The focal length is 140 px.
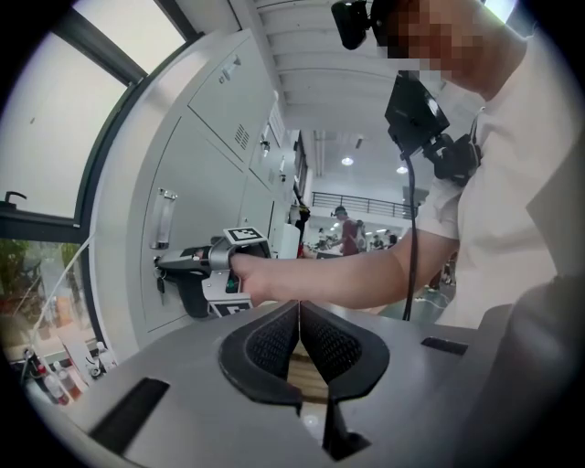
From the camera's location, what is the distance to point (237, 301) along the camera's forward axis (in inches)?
5.68

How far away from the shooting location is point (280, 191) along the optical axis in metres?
0.836

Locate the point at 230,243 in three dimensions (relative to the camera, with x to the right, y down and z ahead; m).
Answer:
(-0.098, 0.015, 0.200)

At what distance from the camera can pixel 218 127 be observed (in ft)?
0.932

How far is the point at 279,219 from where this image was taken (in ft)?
2.920

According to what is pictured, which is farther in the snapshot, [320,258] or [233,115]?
[320,258]

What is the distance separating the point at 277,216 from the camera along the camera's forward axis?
83.7 centimetres

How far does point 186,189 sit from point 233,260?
203 millimetres

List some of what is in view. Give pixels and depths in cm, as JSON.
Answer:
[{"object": "door", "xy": [202, 183], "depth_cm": 28.2}]

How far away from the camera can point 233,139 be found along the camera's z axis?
352 mm

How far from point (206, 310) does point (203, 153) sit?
32.9 cm

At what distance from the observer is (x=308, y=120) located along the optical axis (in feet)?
4.806

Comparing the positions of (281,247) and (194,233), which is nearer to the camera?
(194,233)

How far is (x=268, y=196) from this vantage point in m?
0.673

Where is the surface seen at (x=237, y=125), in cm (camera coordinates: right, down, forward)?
(-18.0, -33.7, 34.8)

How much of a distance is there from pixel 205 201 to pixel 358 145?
539.1 centimetres

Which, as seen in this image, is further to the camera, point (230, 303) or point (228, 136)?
point (228, 136)

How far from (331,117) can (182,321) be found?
6.976 ft
